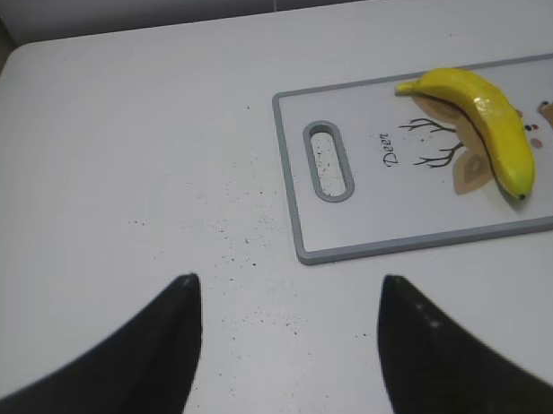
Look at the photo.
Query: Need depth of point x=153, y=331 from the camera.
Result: Roughly 88 mm.
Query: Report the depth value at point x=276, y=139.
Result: Roughly 484 mm.
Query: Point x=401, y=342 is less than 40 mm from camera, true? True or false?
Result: False.
